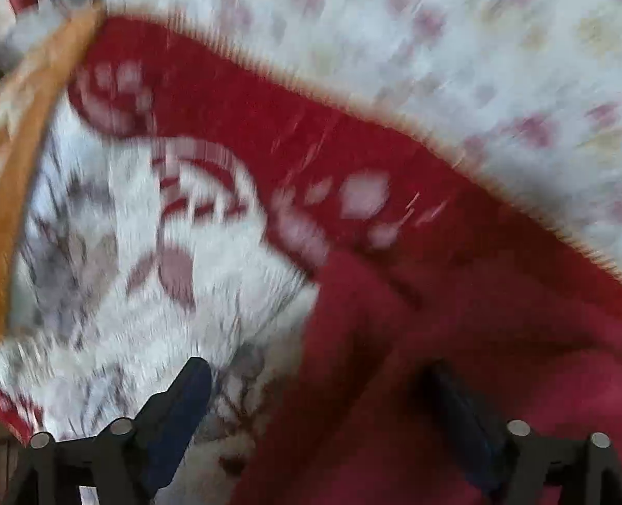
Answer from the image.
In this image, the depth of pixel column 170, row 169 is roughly 0.25m.
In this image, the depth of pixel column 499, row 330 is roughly 0.13m.
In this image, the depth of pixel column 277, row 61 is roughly 0.25m.
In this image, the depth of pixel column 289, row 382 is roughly 0.16m.
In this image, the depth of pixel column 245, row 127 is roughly 0.25m.
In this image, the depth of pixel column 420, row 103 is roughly 0.20m.
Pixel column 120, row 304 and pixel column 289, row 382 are 0.15m apart.
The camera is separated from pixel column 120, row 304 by 0.21m.
